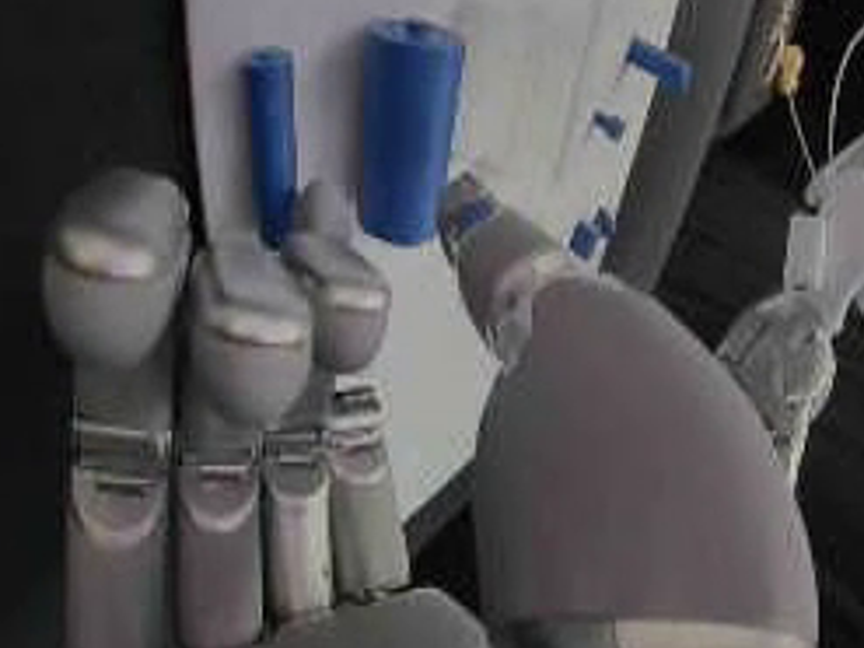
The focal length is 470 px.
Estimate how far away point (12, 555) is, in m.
0.134
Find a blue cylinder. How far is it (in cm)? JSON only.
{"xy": [411, 71], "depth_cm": 13.7}
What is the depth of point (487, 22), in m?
0.189
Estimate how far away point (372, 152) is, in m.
0.156
